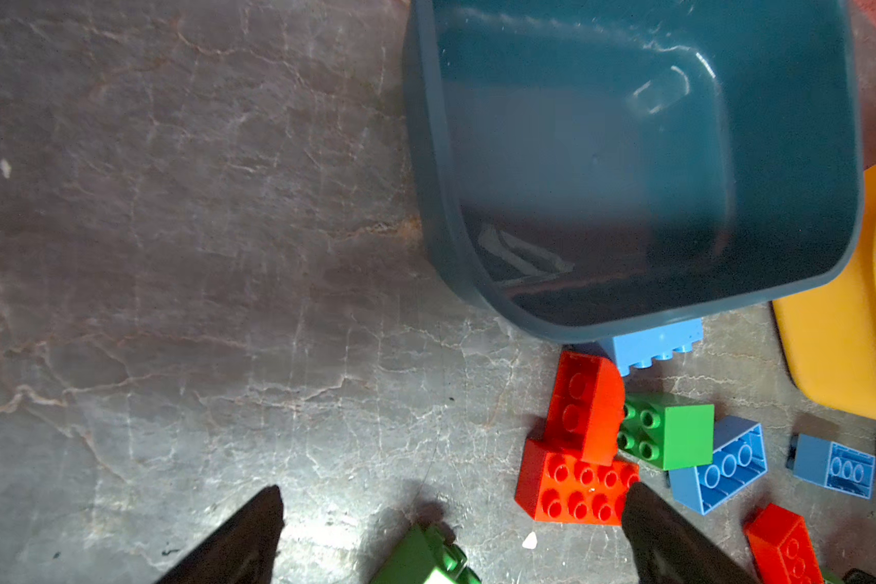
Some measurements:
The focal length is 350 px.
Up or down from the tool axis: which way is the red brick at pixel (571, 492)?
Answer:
Down
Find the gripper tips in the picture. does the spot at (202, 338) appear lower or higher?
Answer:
Higher
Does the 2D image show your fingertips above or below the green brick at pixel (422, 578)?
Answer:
Above
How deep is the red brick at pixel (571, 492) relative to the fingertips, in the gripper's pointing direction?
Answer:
5.7cm
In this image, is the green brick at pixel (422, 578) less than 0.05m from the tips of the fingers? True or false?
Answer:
False
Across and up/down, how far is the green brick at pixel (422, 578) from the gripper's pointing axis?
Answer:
Left: 1.1cm; down: 6.6cm
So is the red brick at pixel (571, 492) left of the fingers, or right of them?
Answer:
Right
